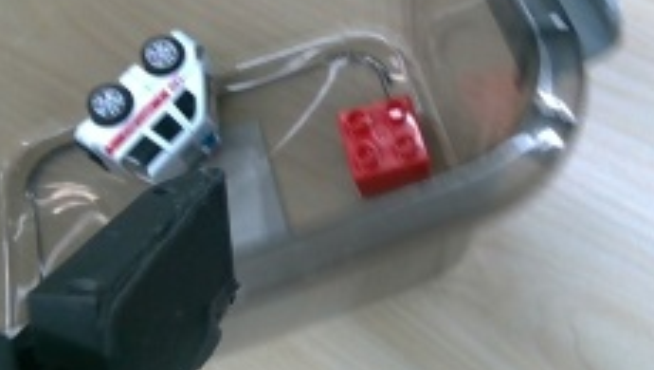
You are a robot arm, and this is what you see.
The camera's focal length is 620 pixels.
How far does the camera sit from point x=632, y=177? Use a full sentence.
The z-distance from the camera to point x=632, y=177 is 246 mm.

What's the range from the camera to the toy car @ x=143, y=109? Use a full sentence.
Looking through the camera, the toy car @ x=143, y=109 is about 251 mm away.

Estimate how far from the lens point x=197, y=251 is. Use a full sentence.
Point x=197, y=251 is at a depth of 87 mm.

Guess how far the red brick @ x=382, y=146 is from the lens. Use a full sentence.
The red brick @ x=382, y=146 is at a depth of 249 mm.

